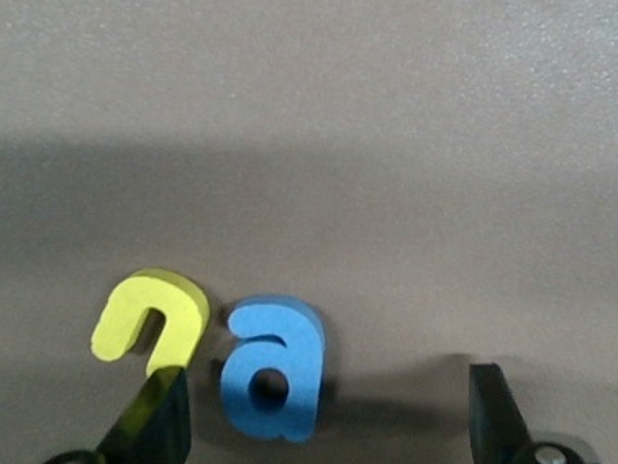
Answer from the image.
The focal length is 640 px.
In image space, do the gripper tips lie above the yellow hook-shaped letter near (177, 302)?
No

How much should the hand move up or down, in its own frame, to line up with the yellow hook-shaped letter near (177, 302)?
Up by 2.7 cm

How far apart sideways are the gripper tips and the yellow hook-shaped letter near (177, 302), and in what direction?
Left by 3.5 cm

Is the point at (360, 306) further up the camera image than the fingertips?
Yes

